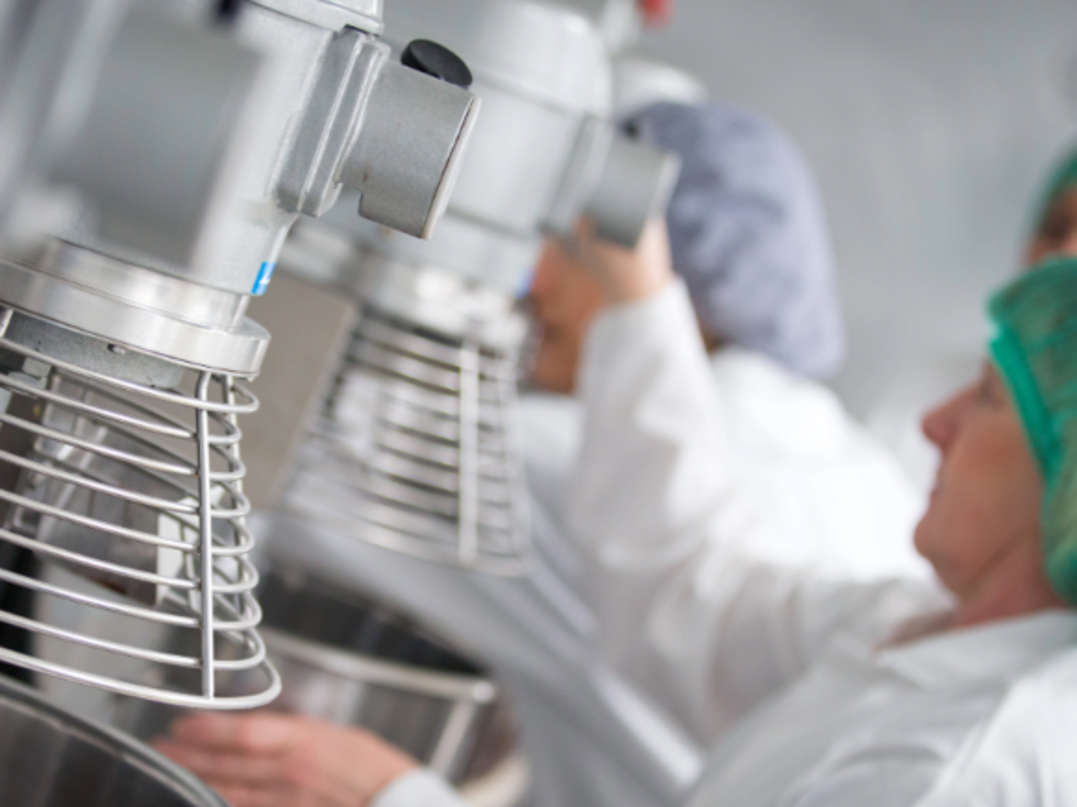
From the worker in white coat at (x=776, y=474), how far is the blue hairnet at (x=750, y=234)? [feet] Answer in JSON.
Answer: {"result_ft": 0.8}
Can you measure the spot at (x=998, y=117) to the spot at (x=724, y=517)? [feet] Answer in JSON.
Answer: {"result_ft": 2.6}
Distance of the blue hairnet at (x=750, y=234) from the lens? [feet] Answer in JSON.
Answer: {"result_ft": 6.7}
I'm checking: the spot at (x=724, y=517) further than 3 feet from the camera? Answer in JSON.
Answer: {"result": true}
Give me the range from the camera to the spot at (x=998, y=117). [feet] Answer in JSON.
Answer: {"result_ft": 7.5}
